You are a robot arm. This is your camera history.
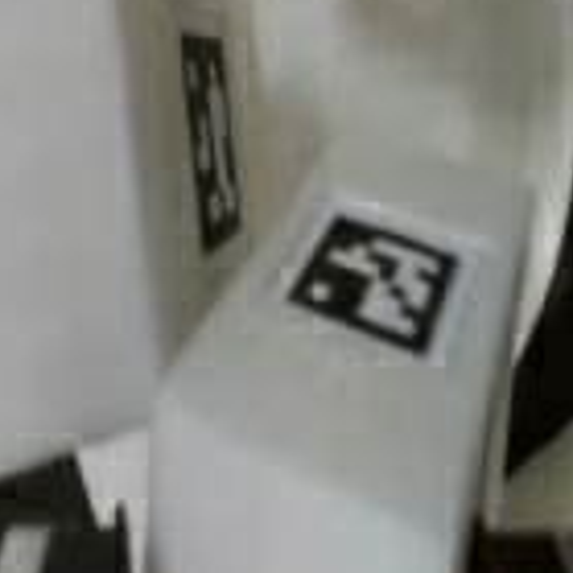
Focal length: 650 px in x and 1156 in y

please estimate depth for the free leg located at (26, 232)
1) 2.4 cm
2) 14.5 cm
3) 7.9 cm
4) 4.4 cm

3)

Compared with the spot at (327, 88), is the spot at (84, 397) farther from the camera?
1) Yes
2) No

2)

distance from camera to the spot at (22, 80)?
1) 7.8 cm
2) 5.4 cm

1)

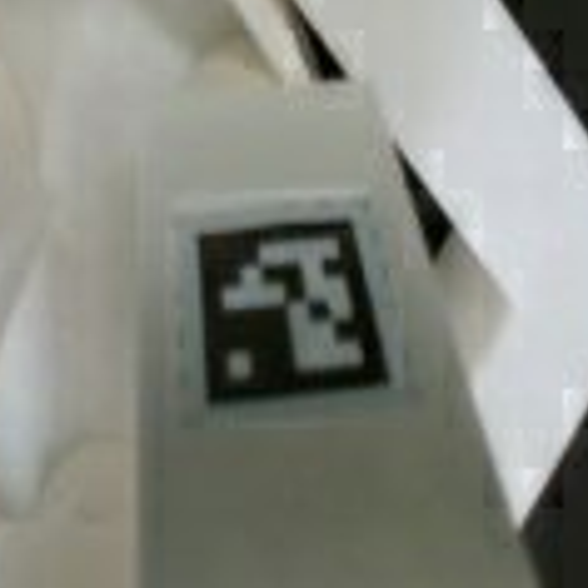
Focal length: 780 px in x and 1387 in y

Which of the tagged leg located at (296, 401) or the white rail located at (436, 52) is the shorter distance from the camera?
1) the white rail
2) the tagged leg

2)

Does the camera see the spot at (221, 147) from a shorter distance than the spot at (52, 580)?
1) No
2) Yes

2)

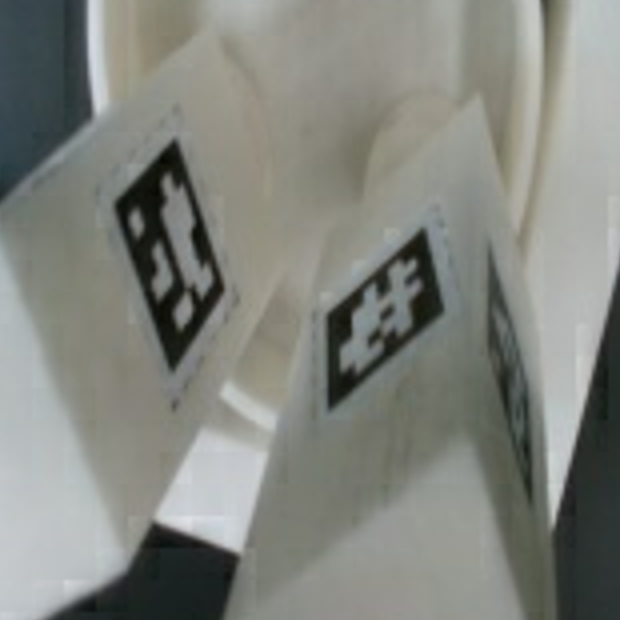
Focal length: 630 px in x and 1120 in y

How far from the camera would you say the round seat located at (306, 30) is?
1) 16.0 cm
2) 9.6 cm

1)

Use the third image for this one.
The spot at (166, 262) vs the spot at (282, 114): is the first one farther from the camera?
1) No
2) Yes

1)

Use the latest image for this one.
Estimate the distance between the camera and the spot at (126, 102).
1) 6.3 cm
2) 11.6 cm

2)

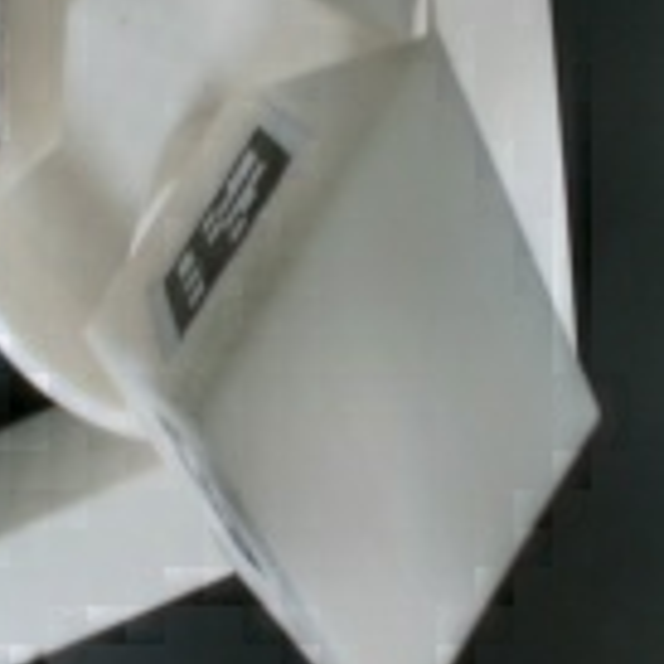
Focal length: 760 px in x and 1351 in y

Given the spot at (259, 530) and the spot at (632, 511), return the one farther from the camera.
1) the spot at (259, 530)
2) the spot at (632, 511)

2)

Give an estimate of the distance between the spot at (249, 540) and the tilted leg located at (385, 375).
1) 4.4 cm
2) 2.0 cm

2)

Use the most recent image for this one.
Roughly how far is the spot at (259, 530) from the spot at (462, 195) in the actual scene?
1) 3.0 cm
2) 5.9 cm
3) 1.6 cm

1)

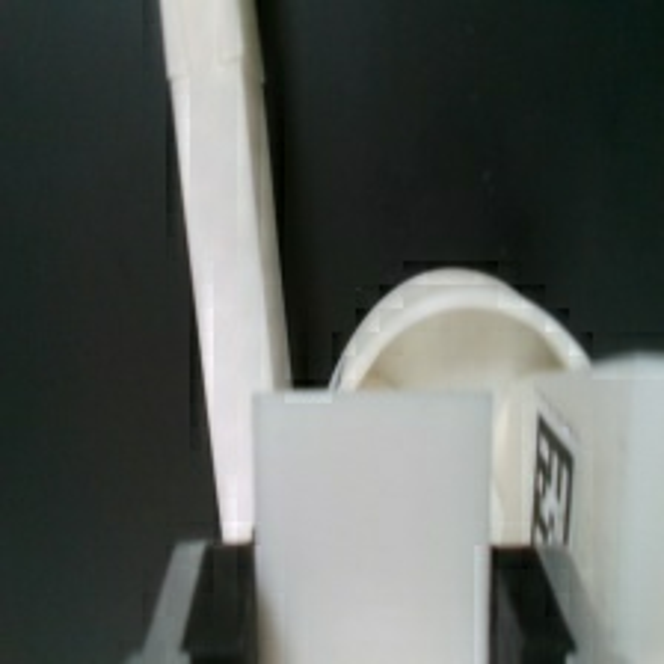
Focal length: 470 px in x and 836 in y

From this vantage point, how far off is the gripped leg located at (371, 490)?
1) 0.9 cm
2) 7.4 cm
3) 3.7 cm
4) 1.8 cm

2)

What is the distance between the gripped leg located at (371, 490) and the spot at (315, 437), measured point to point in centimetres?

1.0 cm.

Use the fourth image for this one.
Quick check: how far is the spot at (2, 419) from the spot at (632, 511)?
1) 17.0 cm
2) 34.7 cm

1)

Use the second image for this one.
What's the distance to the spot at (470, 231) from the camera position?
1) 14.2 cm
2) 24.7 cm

1)

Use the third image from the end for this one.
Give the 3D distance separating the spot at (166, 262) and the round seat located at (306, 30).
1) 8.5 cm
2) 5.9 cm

2)

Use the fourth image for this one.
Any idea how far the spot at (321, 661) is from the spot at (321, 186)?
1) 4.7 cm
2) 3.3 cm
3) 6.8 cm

2)

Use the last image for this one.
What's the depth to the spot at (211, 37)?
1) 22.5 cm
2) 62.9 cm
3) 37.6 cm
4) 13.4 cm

4)

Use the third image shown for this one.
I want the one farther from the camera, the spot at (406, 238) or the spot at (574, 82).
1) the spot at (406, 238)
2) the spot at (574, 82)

2)

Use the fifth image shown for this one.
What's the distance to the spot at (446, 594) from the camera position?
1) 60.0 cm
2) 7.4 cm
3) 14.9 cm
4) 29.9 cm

2)

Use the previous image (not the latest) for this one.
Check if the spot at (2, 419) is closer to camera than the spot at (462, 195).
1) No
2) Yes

1)

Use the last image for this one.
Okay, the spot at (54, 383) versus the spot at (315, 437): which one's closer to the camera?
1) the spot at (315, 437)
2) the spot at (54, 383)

1)

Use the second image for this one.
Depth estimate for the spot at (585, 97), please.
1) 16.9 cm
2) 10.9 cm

1)

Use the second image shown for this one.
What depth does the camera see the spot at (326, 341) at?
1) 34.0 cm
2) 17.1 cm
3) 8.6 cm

3)

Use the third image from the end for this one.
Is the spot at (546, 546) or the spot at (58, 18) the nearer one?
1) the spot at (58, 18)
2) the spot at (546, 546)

2)

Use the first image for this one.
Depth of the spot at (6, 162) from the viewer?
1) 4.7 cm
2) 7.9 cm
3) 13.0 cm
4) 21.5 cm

2)

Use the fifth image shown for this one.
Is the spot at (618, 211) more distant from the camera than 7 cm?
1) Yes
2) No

1)

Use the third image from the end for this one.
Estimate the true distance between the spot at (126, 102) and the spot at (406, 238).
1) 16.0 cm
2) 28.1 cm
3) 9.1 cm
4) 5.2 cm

4)

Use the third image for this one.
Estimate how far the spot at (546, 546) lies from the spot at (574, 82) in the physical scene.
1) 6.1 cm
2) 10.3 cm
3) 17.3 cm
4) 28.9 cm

1)

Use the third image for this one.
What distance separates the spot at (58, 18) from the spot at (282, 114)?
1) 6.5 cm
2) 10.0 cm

1)

